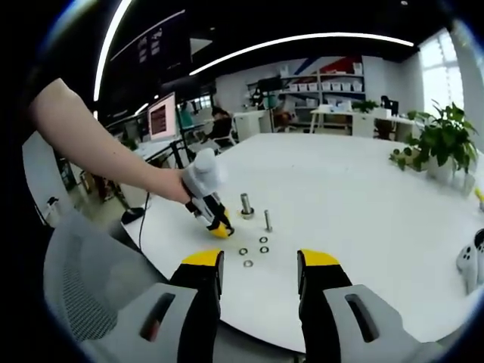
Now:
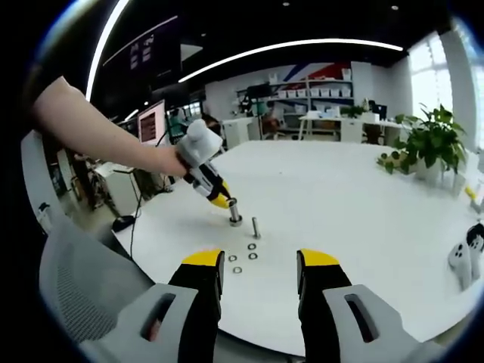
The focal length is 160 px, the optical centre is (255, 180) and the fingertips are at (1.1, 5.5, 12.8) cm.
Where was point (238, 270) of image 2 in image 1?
[249, 264]
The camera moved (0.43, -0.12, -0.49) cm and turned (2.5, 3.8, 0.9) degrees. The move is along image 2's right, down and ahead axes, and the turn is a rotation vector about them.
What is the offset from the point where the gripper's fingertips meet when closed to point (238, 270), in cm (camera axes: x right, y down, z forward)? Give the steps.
In image 1: (249, 264)
Lens distortion: too large to triangulate
Depth by eye: about 28.4 cm
Right of the camera: about -3.4 cm
Down from the camera: about 18.2 cm
From the fingertips = (right, down, depth) - fingertips = (-3.4, 18.2, 28.4) - (1.1, 5.5, 12.8) = (-4.5, 12.7, 15.6) cm
Is that point where the fingertips would close? no
